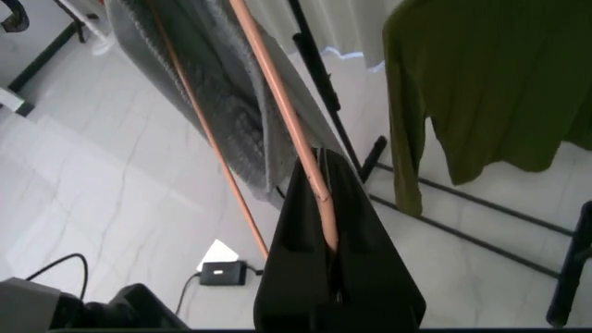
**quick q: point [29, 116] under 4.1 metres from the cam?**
yes

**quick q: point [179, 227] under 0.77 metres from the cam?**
no

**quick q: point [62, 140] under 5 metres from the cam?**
yes

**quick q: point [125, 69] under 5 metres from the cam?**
yes

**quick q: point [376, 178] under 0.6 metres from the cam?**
no

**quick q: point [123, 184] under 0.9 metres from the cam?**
no

